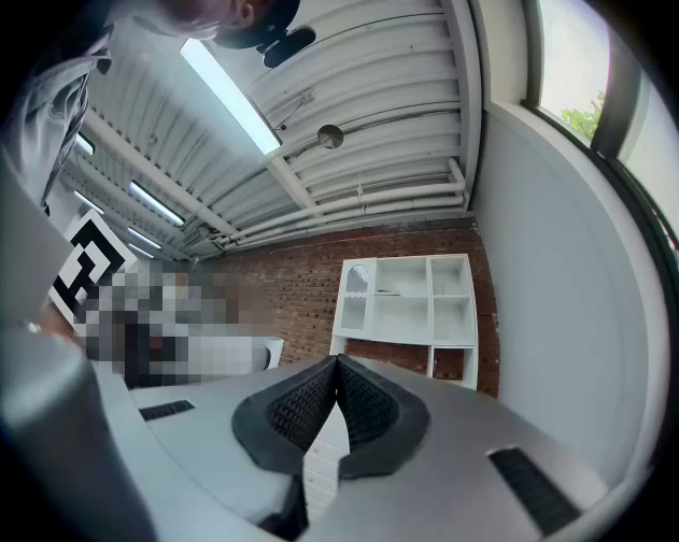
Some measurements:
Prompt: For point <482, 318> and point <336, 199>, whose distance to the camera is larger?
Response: Point <336, 199>

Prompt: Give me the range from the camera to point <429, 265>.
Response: About 1.11 m

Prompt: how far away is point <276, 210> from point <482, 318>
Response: About 2.78 m

